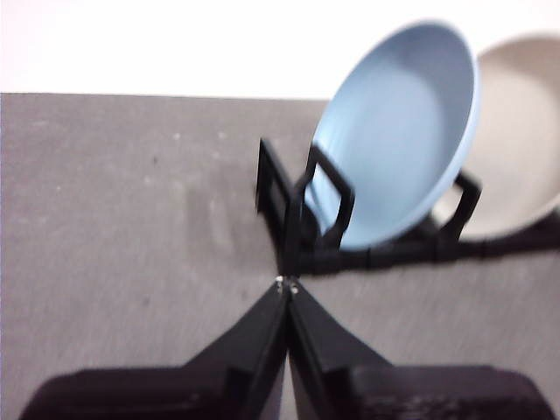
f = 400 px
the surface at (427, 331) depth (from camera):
30 centimeters
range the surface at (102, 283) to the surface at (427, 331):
25 centimeters
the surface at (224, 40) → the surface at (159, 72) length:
13 centimeters
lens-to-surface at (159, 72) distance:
71 centimeters
